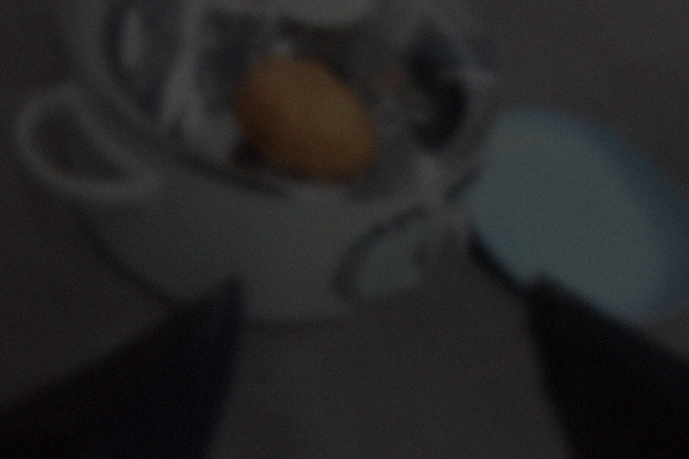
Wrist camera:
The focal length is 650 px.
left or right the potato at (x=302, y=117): left
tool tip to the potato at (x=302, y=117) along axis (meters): 0.241
